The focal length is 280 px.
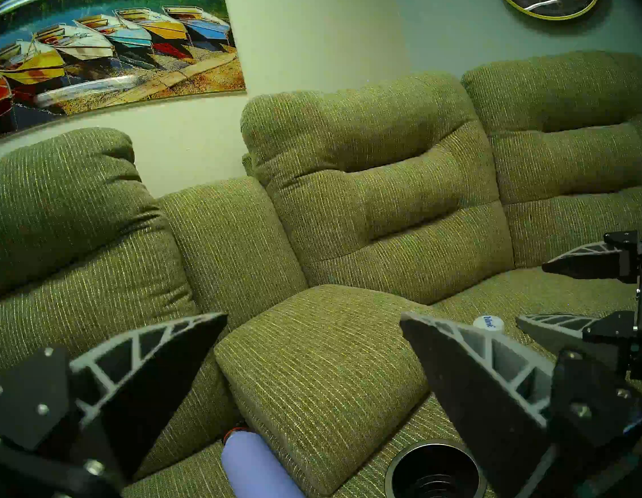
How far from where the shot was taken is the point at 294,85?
43.21 inches

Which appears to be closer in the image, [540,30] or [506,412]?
[506,412]

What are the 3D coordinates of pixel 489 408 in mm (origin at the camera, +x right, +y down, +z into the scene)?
(44, 41, 65)

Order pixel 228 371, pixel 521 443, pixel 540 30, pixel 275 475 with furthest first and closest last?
pixel 540 30 > pixel 228 371 > pixel 275 475 > pixel 521 443

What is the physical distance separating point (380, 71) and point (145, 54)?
3.710 feet

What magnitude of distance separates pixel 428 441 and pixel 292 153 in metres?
0.645

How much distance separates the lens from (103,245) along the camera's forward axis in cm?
44.8

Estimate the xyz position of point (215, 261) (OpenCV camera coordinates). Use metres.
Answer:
(-0.245, 0.029, 0.630)

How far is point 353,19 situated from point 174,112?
3.442ft

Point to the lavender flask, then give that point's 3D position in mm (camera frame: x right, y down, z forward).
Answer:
(261,481), at (-68, 275, 290)

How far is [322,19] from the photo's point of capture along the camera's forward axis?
1148mm

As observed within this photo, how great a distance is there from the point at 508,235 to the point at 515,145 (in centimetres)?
27.7

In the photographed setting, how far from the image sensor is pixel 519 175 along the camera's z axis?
0.767 metres

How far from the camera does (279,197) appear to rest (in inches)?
28.83

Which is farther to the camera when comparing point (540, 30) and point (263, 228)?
point (540, 30)

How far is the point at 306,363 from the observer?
37.3cm

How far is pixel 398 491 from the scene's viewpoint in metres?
0.265

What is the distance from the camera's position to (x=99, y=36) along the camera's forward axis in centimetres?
65.6
